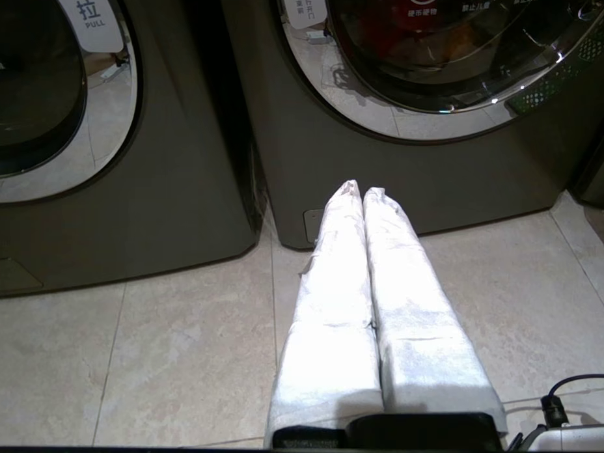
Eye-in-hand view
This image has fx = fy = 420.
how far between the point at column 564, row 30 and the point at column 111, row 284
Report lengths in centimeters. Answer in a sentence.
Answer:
The distance of the point at column 564, row 30 from the point at column 111, row 284 is about 103.6 cm.
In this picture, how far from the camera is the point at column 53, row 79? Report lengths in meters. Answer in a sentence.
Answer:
The distance between the lens and the point at column 53, row 79 is 0.623 m.
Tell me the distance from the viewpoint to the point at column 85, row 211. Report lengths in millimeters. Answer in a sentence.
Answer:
The point at column 85, row 211 is at a depth of 823 mm.
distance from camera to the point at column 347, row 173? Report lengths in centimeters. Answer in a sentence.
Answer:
From where the picture was taken, the point at column 347, row 173 is about 80.5 cm away.
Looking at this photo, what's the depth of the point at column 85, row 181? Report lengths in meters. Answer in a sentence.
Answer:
From the lens, the point at column 85, row 181 is about 0.758 m away.
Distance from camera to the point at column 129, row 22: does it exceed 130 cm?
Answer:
no
